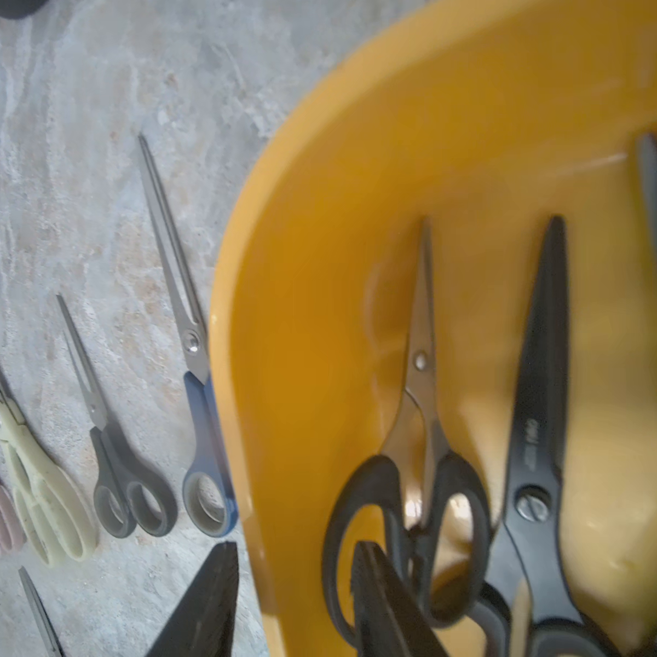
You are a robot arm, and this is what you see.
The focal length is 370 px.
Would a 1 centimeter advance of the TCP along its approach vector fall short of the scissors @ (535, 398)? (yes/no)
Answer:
Yes.
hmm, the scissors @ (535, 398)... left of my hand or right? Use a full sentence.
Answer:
To reach the scissors @ (535, 398), the hand has to go right.
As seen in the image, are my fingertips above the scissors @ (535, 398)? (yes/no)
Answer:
No.
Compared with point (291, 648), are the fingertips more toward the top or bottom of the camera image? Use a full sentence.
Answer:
The fingertips are closer to the top edge than point (291, 648).
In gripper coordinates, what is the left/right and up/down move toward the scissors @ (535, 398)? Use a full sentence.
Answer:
It's 2.7 inches to the right and 0.9 inches up in the gripper's frame.
